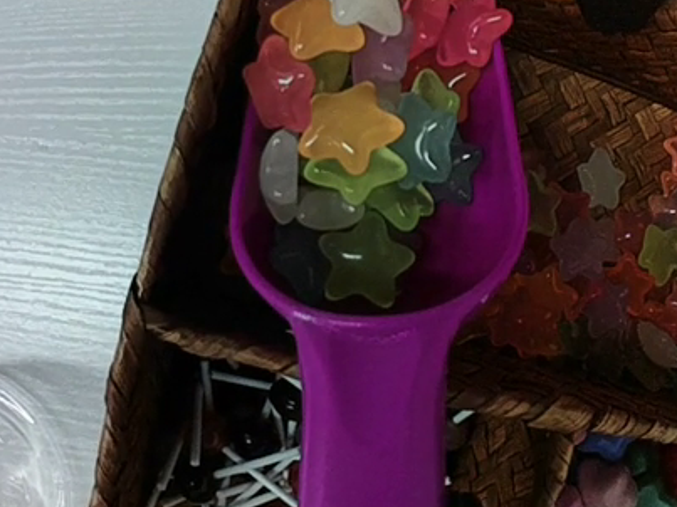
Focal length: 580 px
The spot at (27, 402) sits 18.6 cm from the camera.
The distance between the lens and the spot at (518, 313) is 17.6 cm.
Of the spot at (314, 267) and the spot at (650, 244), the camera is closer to the spot at (314, 267).
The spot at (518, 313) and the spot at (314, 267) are 9.2 cm apart.
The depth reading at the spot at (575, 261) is 17.9 cm.
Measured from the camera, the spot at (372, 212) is 11.7 cm away.
